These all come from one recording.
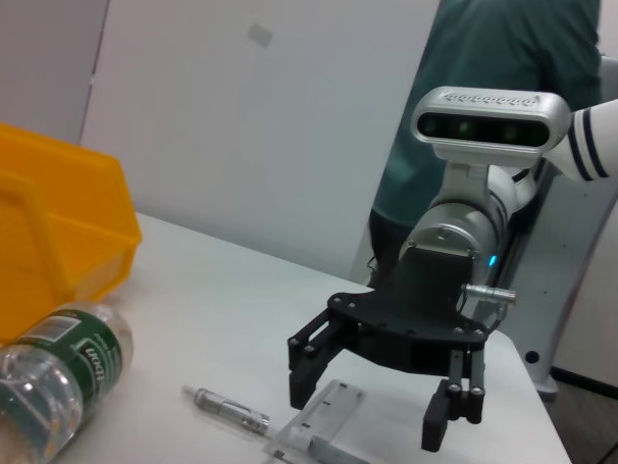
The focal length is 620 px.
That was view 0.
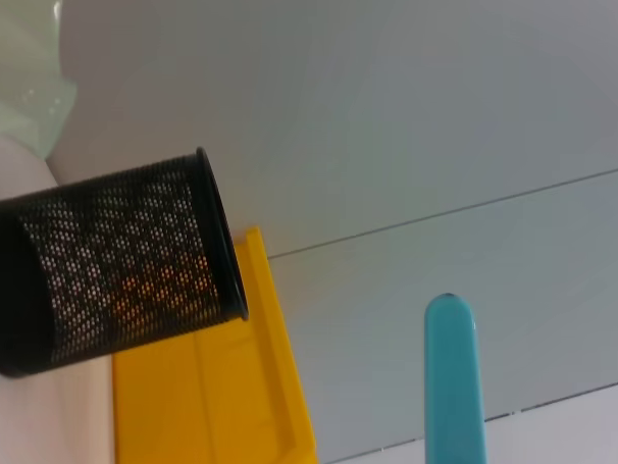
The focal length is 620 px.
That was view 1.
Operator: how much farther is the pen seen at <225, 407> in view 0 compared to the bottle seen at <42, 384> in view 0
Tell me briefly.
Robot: 11.1 cm more distance.
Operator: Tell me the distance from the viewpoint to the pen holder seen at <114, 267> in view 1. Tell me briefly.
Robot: 25.3 cm from the camera.
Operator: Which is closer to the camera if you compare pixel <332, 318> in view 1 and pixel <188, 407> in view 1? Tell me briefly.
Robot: Pixel <188, 407> in view 1, by the look of it.
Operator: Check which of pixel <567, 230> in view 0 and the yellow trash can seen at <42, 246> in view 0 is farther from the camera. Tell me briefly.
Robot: That would be pixel <567, 230> in view 0.
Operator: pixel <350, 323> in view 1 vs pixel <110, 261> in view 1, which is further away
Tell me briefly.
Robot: The farther one is pixel <350, 323> in view 1.
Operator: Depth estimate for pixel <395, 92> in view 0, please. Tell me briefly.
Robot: Around 79.6 cm.
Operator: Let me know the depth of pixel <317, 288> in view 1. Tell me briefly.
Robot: 55.6 cm, roughly.
